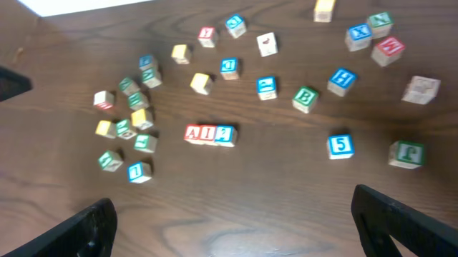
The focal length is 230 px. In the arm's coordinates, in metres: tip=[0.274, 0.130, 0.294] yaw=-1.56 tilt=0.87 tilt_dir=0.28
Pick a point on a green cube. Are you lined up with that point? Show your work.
Green cube: at (305, 97)
Spot straight below the gripper: (286, 222)
Offset right in the picture: about 0.052 m
Offset up in the picture: about 0.190 m
Picture right, in the arm's axes = (cos(yaw), sin(yaw)) = (cos(-1.56), sin(-1.56)) = (0.011, -1.000)
Picture up, in the arm's axes = (-sin(yaw), cos(yaw)) = (1.000, 0.011)
Move = offset right * picture right + offset up * picture up = 0.052 * (0.011, -1.000) + 0.190 * (1.000, 0.011) = (0.191, -0.050) m
New position = tip + move = (0.274, 0.130) + (0.191, -0.050) = (0.465, 0.080) m
Length of the move = sqrt(0.191^2 + (-0.050)^2) = 0.197 m
Lined up (within 0.02 m)? 0.197 >= 0.02, so no
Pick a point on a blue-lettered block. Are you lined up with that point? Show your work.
Blue-lettered block: at (342, 79)
Spot straight below the gripper: (286, 222)
Offset right in the picture: about 0.111 m
Offset up in the picture: about 0.213 m
Picture right, in the arm's axes = (cos(yaw), sin(yaw)) = (cos(-1.56), sin(-1.56)) = (0.011, -1.000)
Picture up, in the arm's axes = (-sin(yaw), cos(yaw)) = (1.000, 0.011)
Move = offset right * picture right + offset up * picture up = 0.111 * (0.011, -1.000) + 0.213 * (1.000, 0.011) = (0.214, -0.109) m
New position = tip + move = (0.274, 0.130) + (0.214, -0.109) = (0.488, 0.021) m
Length of the move = sqrt(0.214^2 + (-0.109)^2) = 0.240 m
Lined up (within 0.02 m)? 0.240 >= 0.02, so no
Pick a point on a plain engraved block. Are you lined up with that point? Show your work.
Plain engraved block: at (110, 160)
Spot straight below the gripper: (286, 222)
Offset right in the picture: about -0.332 m
Offset up in the picture: about 0.114 m
Picture right, in the arm's axes = (cos(yaw), sin(yaw)) = (cos(-1.56), sin(-1.56)) = (0.011, -1.000)
Picture up, in the arm's axes = (-sin(yaw), cos(yaw)) = (1.000, 0.011)
Move = offset right * picture right + offset up * picture up = -0.332 * (0.011, -1.000) + 0.114 * (1.000, 0.011) = (0.110, 0.333) m
New position = tip + move = (0.274, 0.130) + (0.110, 0.333) = (0.384, 0.463) m
Length of the move = sqrt(0.110^2 + 0.333^2) = 0.351 m
Lined up (within 0.02 m)? 0.351 >= 0.02, so no
